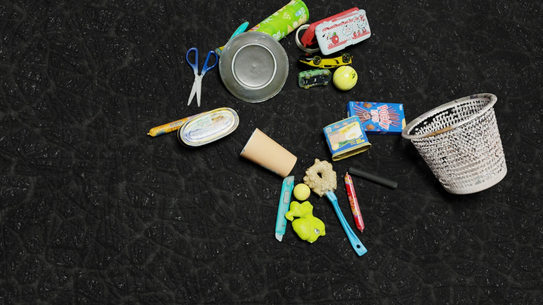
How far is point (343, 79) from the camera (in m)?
1.02
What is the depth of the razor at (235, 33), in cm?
104.7
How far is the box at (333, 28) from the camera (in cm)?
106.1
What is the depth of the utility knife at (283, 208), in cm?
93.1
